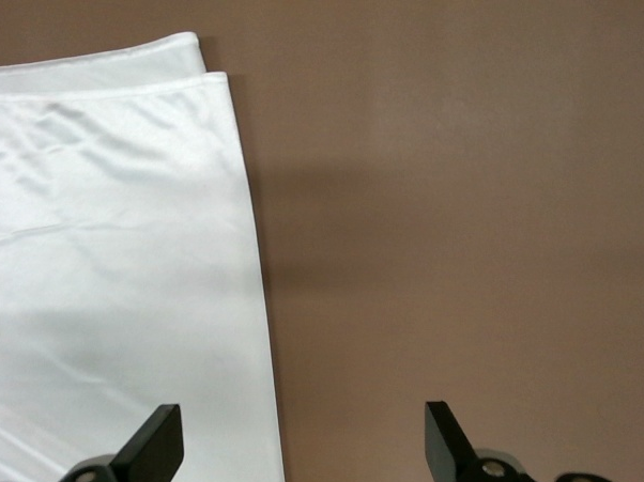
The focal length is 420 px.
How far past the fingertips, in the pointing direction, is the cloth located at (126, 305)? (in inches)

Looks like 12.5 inches.

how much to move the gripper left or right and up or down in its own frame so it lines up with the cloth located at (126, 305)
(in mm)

Shift 226 millimetres left and 32 millimetres down.

